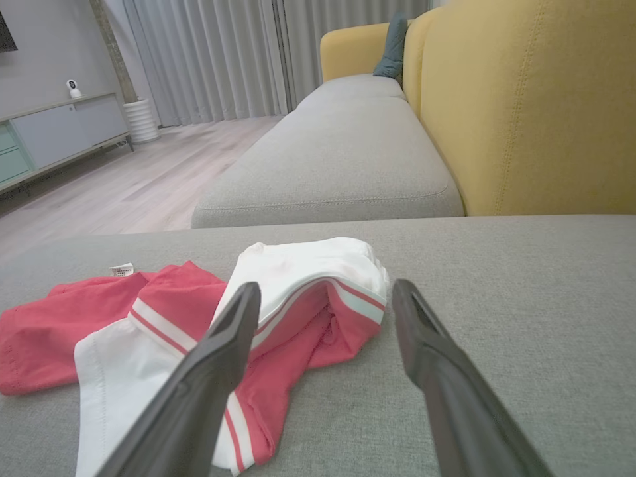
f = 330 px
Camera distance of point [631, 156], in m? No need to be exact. 0.45 m
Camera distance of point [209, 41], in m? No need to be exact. 3.54 m
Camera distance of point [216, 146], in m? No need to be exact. 2.78 m
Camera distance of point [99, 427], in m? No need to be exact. 0.21 m
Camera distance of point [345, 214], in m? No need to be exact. 0.62 m
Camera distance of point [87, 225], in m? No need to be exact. 1.60 m
